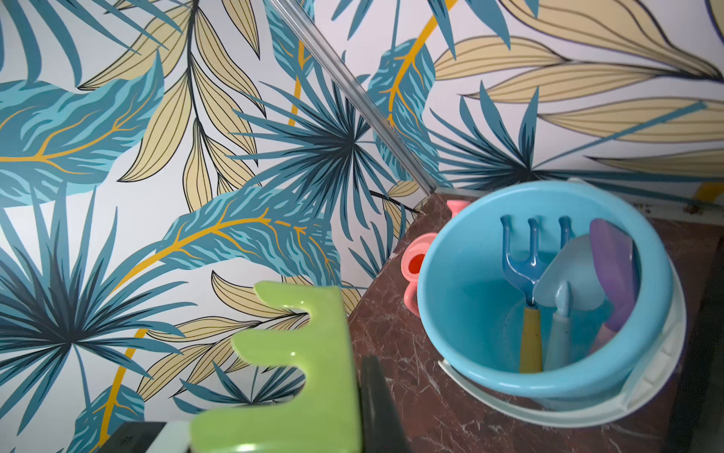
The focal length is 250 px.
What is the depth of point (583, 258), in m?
0.28
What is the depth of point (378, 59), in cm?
52.4
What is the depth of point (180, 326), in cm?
57.3
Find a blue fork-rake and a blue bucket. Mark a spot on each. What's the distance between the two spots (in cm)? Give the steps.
Blue fork-rake: at (524, 272), depth ~ 32.8 cm
Blue bucket: at (471, 304), depth ~ 37.3 cm
Difference in the image plane ~ 7.0 cm
Depth difference = 37.3 - 32.8 = 4.5 cm
Distance = sqrt(difference in the image plane**2 + depth difference**2) = sqrt(7.0**2 + 4.5**2) = 8.3 cm
